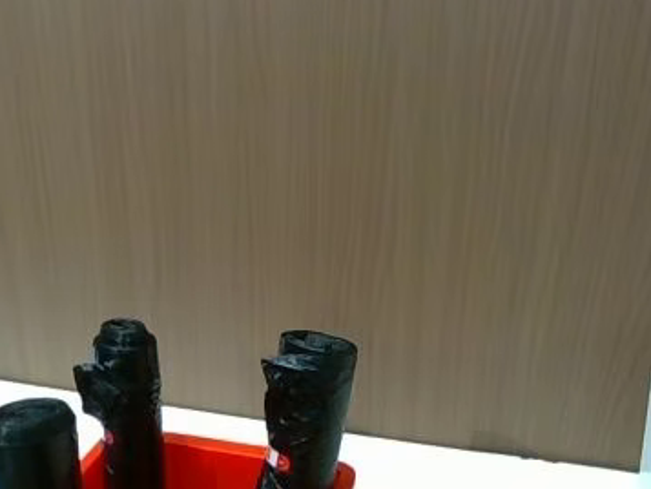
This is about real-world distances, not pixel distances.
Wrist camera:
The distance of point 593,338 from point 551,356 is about 0.034 m.
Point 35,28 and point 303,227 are 0.281 m apart.
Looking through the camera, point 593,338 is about 0.576 m away.
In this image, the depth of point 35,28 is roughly 0.597 m.
